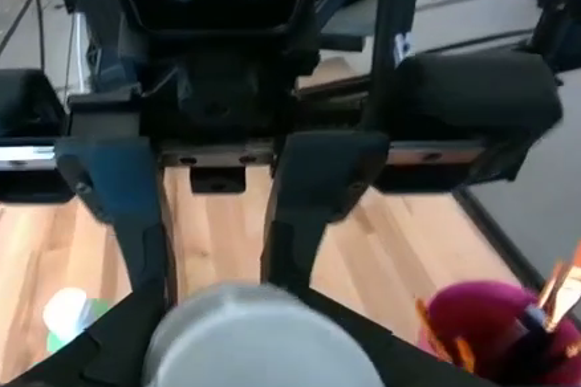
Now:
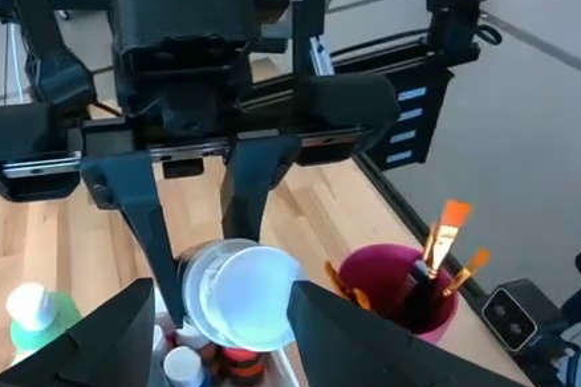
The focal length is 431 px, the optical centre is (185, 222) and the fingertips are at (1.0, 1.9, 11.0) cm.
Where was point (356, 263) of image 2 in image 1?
[448, 300]
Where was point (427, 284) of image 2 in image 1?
[543, 336]
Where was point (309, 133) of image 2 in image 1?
[402, 141]
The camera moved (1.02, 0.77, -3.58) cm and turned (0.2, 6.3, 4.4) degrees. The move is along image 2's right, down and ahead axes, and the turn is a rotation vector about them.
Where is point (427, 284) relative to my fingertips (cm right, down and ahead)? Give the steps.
In image 1: (543, 336)
Lens distortion: small
With the camera's turn undone = (543, 336) rotated by (-0.2, -6.3, -4.4) degrees = (476, 305)
Shift in x = 476 − 427 = 49 px
Pixels from centre = 476 − 185 = 291 px
Depth = (focal length × move right − pixels from centre × move ahead) / shift = (431 × 1.02 − 291 × (-3.58)) / 49 = (439.62 − (-1041.78)) / 49 = 1481.4 / 49 = 30.2 cm
Right of the camera ≈ 17.1 cm
Down from the camera ≈ 4.4 cm
Offset = (right, down, depth) − fingertips = (17.1, 4.4, 30.2) − (1.0, 1.9, 11.0) = (16.1, 2.5, 19.2) cm
Between the fingers? no
